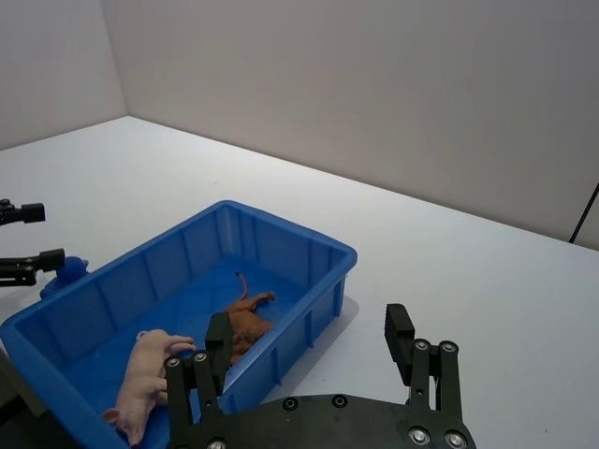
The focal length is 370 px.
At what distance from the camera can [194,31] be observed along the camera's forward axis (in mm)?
675

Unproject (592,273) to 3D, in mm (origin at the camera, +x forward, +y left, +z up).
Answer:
(410, -332, -55)

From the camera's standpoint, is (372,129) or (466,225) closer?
(466,225)

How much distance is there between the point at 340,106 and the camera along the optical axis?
58.3 centimetres

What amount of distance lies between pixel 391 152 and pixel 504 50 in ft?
0.635

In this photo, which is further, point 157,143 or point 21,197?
point 157,143

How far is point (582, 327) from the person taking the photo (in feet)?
1.158

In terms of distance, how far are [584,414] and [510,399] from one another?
2.04 inches

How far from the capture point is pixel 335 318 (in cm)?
36.9

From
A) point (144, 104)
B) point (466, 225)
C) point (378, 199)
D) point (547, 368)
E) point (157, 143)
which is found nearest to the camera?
point (547, 368)

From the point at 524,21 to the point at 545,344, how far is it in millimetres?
339

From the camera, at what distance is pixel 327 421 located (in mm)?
105

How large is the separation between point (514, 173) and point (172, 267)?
434mm

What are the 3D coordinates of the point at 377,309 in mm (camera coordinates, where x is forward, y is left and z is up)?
(381, -82, -87)

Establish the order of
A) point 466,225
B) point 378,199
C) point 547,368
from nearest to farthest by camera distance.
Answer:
point 547,368 → point 466,225 → point 378,199

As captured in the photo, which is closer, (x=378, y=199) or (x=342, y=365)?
(x=342, y=365)

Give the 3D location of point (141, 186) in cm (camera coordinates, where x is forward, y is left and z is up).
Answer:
(61.0, 25.9, 6.4)

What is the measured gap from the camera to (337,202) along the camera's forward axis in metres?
0.557

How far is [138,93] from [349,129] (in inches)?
22.06

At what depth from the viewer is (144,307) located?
367mm

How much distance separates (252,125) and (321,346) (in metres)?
0.487

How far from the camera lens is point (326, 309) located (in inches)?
13.39

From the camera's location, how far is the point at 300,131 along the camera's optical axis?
2.127ft
